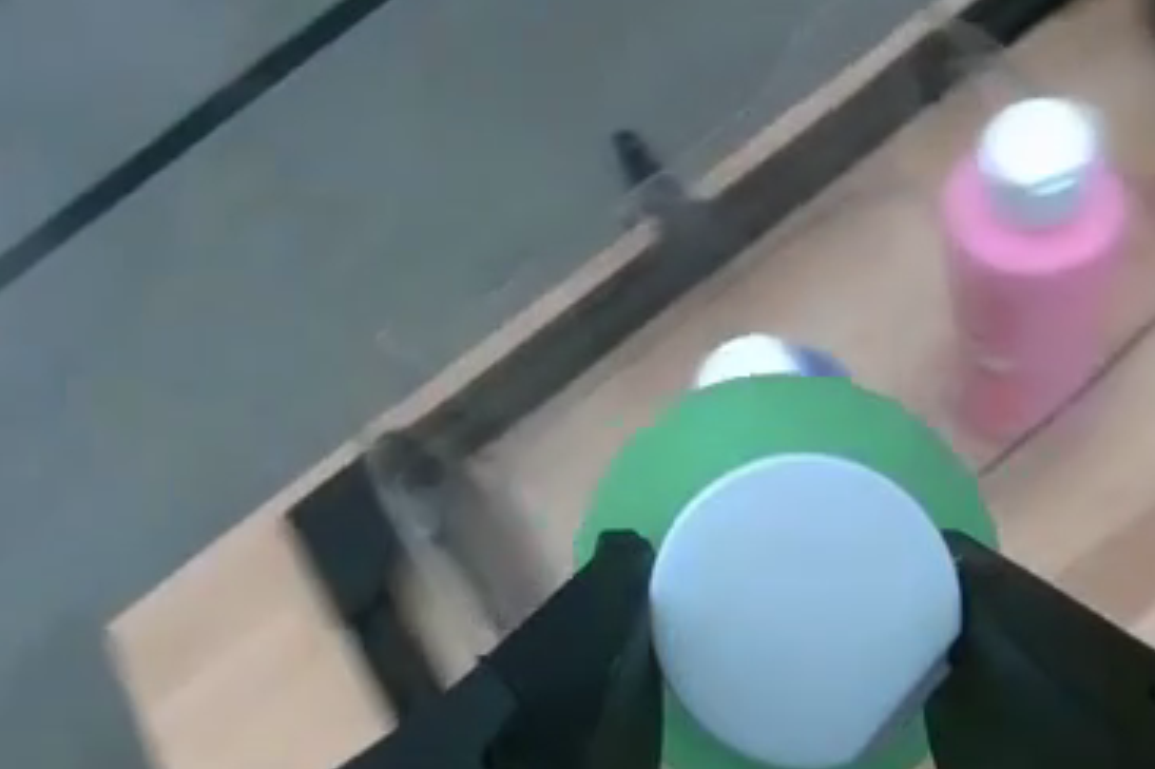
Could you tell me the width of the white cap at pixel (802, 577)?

About 0.026 meters

